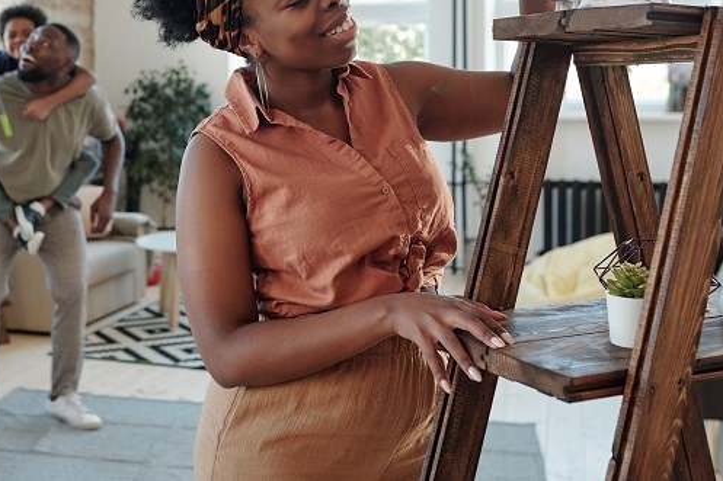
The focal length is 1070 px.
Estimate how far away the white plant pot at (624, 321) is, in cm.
105.7
